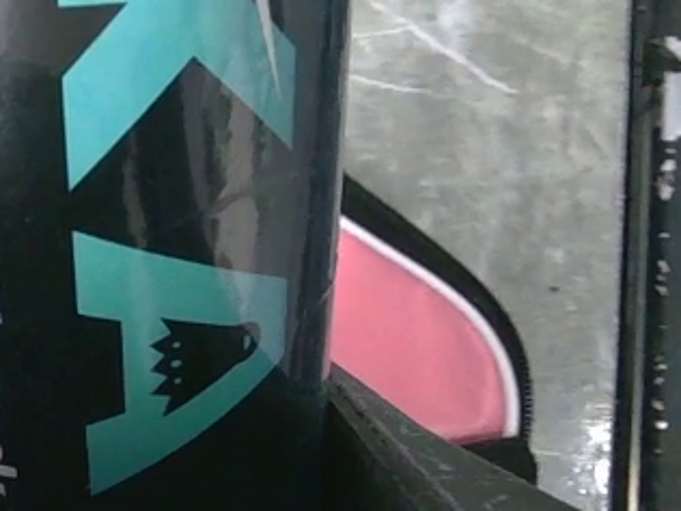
Q1. Compare the depth of the surface at 414,352 and the surface at 192,311; which is closer to the camera?
A1. The surface at 192,311.

Q2. In three-dimensional space, how far apart are the surface at 363,197 and the surface at 145,402? Answer in centimeters. Roughly is fine.
A2. 19 cm.

Q3. If you measured from the camera, would the surface at 76,339 or the surface at 414,249 be closer?
A3. The surface at 76,339.

Q4. Which one is more in the foreground, the surface at 363,197 or the surface at 145,402?
A4. The surface at 145,402.

